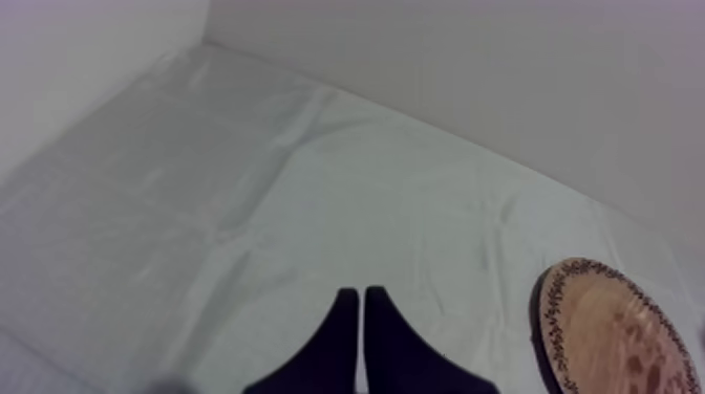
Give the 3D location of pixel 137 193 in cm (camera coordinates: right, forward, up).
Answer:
(-20.5, 34.9, 0.7)

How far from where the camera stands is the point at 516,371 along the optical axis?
31.2cm

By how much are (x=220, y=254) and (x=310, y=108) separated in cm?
26.9

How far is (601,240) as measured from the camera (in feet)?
1.66

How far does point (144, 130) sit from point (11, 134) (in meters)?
0.16

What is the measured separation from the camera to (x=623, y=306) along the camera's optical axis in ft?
1.32

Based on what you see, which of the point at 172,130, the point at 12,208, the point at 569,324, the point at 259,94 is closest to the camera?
the point at 12,208

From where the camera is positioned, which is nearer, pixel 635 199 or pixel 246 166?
pixel 246 166

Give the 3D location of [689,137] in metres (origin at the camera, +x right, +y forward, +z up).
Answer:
(0.547, 0.483, 0.102)

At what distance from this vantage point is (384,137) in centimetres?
52.7

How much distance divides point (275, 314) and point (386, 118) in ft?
1.15

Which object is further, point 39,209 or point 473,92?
point 473,92

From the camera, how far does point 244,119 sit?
0.47 metres

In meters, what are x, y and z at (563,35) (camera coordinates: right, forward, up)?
(0.286, 0.463, 0.224)

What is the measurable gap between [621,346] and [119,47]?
68.1 centimetres

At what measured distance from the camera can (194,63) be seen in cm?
54.7

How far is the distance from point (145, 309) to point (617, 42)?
24.71 inches

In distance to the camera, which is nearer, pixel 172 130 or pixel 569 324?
pixel 569 324

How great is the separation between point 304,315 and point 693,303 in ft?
2.04

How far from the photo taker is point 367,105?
576 millimetres

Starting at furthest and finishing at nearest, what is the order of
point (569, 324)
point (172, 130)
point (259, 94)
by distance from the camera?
1. point (259, 94)
2. point (172, 130)
3. point (569, 324)

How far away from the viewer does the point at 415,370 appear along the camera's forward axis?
72mm

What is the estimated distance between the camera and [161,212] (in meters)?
0.34
